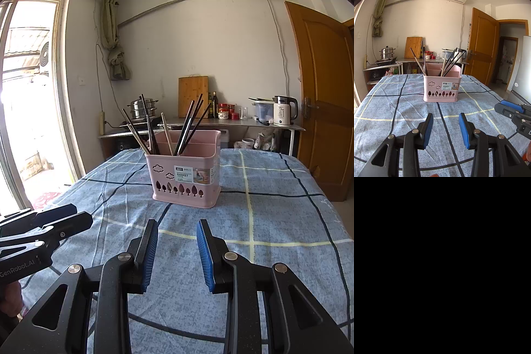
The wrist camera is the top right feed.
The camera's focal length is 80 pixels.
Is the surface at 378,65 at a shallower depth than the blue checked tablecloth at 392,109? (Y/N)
N

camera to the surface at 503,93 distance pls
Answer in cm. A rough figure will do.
The surface at 503,93 sits about 222 centimetres away.

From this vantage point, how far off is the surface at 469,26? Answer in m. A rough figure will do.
Around 1.46 metres.

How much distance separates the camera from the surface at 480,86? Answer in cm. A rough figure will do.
About 53 centimetres.

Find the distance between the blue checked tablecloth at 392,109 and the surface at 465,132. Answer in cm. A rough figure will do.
Roughly 29 centimetres.

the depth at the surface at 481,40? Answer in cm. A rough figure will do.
Close to 132 centimetres.

